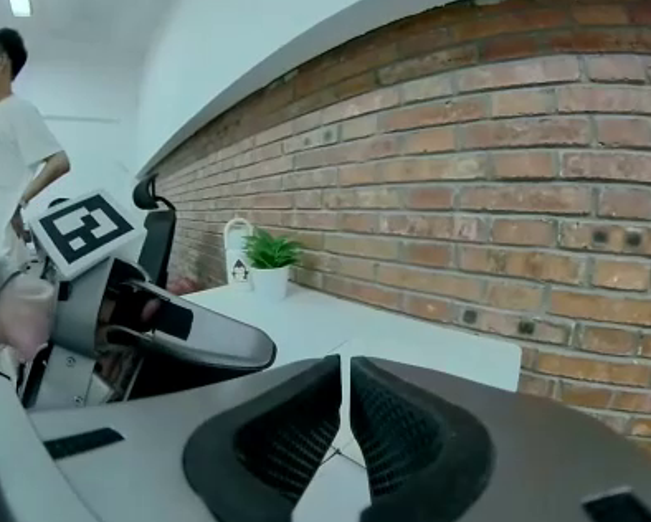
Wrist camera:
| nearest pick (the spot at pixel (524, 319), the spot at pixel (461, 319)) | the spot at pixel (524, 319) |
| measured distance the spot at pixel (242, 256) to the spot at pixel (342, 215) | 33.3 centimetres |
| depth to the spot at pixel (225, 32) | 74.5 centimetres |
